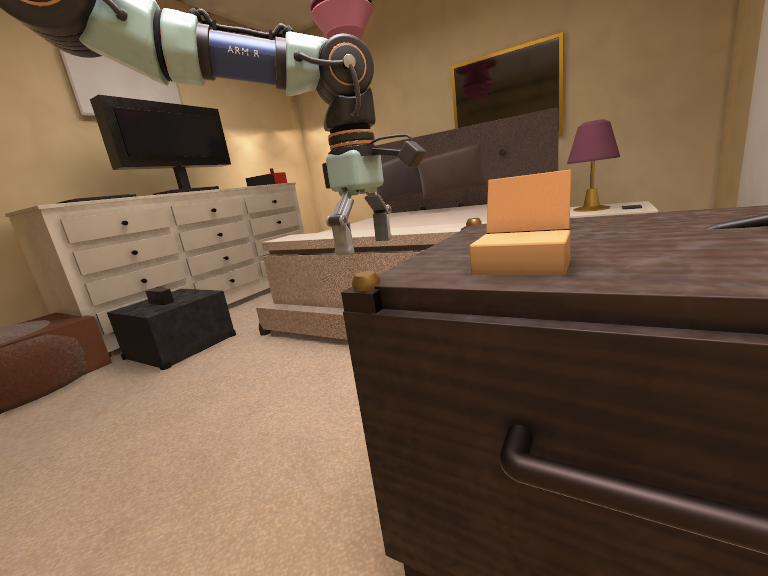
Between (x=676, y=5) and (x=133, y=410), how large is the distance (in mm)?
4954

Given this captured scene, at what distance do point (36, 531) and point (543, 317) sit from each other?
68.37 inches

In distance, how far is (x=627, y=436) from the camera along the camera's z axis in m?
0.444

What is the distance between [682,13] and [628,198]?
4.986ft

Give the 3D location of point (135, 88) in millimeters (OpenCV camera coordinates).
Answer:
(-2321, -1863, 3319)

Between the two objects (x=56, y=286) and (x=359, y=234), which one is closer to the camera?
(x=359, y=234)

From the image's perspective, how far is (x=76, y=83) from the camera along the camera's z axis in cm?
294.5

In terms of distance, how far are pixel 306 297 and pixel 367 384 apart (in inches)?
74.23

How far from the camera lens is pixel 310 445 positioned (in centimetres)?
141.8

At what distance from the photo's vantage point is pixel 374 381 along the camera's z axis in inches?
24.85

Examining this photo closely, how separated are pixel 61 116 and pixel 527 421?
159.22 inches

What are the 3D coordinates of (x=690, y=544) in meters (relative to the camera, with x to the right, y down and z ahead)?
(0.385, 0.322, 0.446)

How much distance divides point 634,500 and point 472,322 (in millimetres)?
260

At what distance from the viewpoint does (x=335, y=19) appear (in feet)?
8.085

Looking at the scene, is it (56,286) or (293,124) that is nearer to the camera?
(56,286)

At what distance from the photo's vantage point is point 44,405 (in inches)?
80.81

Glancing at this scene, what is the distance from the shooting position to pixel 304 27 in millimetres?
4643

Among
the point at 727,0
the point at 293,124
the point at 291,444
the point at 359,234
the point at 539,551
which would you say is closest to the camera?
the point at 539,551

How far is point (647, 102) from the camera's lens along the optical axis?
3.258 meters

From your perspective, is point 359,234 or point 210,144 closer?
point 359,234

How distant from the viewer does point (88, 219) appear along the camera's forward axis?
246.3cm

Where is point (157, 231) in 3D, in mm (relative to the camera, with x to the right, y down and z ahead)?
(-1833, -457, 2877)

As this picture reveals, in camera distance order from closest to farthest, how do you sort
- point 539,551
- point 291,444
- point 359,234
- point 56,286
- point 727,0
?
point 539,551 < point 291,444 < point 359,234 < point 56,286 < point 727,0
